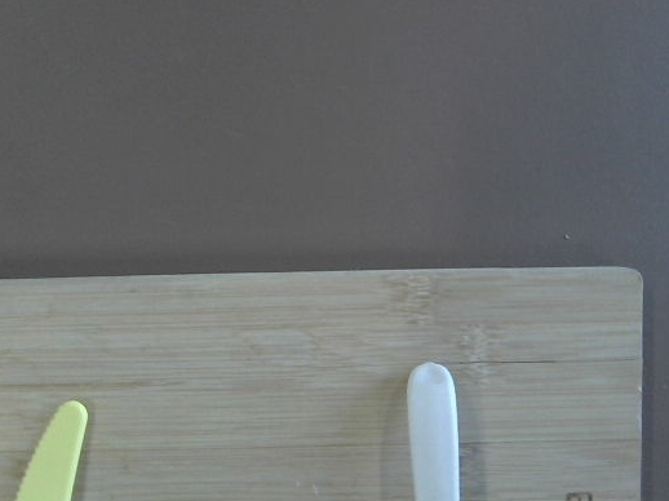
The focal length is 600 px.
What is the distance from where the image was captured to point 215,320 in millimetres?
221

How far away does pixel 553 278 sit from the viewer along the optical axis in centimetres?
22.4

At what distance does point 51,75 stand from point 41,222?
5.7cm

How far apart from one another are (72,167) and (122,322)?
6.5 centimetres

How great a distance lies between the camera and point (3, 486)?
0.22 metres

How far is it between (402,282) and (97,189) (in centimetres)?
12.3

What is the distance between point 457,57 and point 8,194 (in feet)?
0.60

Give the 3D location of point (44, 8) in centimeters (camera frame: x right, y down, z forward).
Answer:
(-11.2, -9.3, 23.1)

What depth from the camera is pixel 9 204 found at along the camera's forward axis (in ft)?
0.77

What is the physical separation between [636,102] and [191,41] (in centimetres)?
17.6

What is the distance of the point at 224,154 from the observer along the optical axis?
235mm

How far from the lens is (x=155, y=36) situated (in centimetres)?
23.2

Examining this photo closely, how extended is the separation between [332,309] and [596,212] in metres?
0.11

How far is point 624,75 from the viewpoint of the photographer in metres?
0.24

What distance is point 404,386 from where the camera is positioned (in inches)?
8.80

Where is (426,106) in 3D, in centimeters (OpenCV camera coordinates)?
(3.6, -5.7, 23.5)

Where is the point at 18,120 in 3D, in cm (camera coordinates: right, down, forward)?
(-12.2, -5.0, 23.3)

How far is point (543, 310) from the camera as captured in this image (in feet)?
0.73
